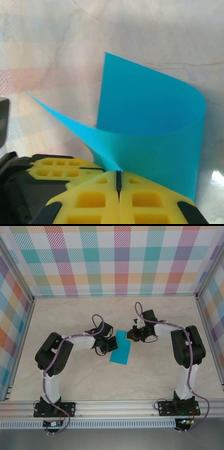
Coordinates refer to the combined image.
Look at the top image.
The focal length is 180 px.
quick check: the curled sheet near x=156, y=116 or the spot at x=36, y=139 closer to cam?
curled sheet near x=156, y=116
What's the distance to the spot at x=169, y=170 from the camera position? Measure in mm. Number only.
87
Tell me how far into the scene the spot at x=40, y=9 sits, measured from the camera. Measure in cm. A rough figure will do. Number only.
19
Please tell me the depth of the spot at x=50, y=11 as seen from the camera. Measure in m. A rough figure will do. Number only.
0.18
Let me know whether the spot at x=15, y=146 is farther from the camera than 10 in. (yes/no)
Yes.
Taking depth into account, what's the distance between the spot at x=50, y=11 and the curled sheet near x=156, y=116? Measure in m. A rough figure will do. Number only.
0.15
